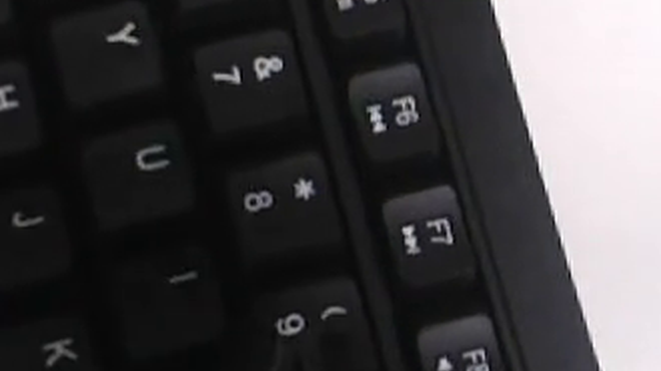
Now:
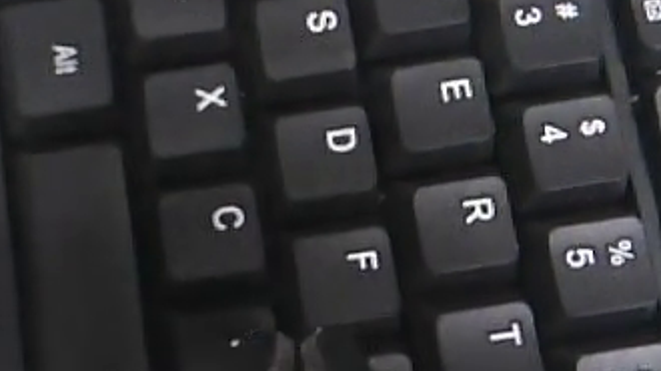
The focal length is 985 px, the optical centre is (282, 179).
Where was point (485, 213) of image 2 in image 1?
out of view
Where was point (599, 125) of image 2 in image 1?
out of view
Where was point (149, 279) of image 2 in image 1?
out of view
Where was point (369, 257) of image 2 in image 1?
out of view
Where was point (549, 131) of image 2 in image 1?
out of view
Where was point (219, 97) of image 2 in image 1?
out of view
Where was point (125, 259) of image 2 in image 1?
out of view
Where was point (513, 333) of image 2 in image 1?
out of view
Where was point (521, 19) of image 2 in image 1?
out of view
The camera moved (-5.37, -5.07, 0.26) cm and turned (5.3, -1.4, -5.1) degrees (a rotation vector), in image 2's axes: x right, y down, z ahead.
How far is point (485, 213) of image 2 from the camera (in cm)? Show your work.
In image 1: out of view, so can't triangulate
Depth ≈ 14.8 cm
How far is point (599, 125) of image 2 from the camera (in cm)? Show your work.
In image 1: out of view, so can't triangulate
Depth ≈ 15.1 cm
